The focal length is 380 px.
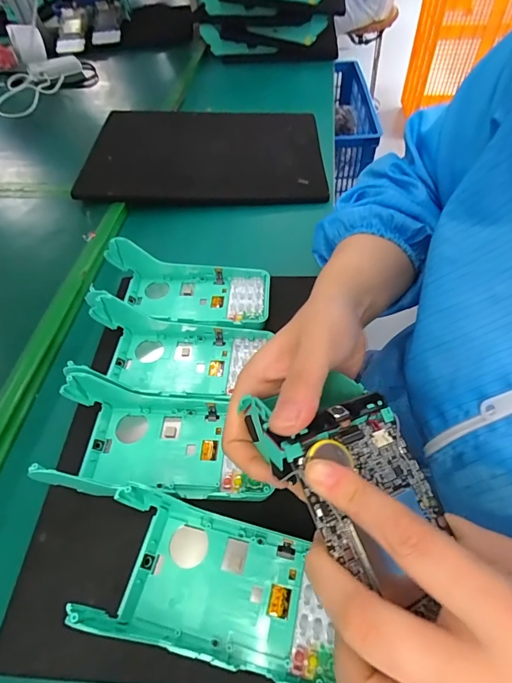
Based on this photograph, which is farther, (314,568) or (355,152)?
(355,152)

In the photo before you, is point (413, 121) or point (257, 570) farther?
point (413, 121)

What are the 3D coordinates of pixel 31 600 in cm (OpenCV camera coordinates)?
(-15.3, 17.6, 25.7)

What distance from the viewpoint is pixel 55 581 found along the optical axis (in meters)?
0.26

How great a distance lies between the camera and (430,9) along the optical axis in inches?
64.19

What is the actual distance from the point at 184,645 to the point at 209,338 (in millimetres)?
233

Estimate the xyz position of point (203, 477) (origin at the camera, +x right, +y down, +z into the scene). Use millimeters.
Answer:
(-41, 105, 291)

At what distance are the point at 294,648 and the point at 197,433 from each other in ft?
0.51

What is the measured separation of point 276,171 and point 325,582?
20.60 inches

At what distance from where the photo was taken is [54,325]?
0.39 metres

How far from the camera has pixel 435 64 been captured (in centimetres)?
165.7

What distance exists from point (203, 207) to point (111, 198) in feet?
0.40

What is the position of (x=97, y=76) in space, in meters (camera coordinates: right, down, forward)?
(-0.335, -0.557, 0.787)

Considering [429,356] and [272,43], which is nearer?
[429,356]

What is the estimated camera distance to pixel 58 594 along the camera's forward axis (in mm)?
259

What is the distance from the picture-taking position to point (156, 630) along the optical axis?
238 mm

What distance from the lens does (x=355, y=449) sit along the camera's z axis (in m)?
0.19

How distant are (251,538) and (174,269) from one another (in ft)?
0.92

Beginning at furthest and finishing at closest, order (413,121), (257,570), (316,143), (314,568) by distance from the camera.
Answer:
(316,143), (413,121), (257,570), (314,568)

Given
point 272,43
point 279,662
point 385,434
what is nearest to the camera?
point 385,434

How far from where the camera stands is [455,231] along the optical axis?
9.66 inches

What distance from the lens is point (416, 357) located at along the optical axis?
0.25 metres

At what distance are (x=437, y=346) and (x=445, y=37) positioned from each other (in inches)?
78.41
